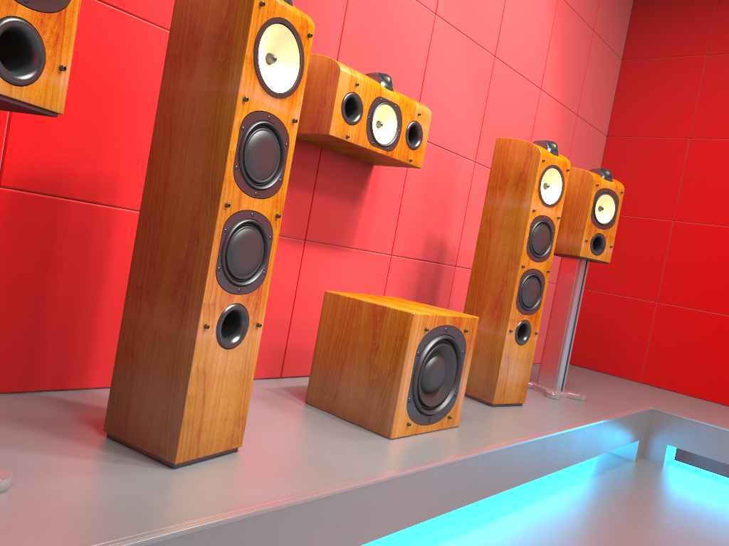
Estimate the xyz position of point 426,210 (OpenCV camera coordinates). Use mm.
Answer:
(267, -271, 2742)

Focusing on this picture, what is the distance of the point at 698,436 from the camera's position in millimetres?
2898

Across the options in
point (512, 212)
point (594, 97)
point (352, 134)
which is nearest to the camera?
point (352, 134)

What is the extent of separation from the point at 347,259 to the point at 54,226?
43.3 inches

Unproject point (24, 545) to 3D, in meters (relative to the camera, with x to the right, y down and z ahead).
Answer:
(-0.49, 0.40, 0.92)

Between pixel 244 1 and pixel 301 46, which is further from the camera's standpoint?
pixel 301 46

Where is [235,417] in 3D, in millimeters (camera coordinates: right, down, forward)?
(-288, 325, 1417)

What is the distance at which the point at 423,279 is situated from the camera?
281 cm

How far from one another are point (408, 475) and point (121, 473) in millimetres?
658

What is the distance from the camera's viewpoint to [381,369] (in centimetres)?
179

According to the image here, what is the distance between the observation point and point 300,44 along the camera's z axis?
1.38 m

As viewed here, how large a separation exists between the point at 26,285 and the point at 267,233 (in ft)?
2.12

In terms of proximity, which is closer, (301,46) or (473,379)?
(301,46)

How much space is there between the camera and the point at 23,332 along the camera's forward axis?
1565 mm

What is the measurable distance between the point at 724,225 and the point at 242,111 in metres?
3.29

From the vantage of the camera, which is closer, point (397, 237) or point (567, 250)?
point (397, 237)

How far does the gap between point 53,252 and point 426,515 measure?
116 centimetres

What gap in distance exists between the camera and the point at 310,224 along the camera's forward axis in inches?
88.0

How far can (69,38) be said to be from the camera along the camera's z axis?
104 cm

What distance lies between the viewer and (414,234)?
2709 millimetres

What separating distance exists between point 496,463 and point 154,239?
1178 millimetres

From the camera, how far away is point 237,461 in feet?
4.57

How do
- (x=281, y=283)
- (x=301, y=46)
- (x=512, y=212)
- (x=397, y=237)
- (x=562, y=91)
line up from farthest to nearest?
1. (x=562, y=91)
2. (x=397, y=237)
3. (x=512, y=212)
4. (x=281, y=283)
5. (x=301, y=46)
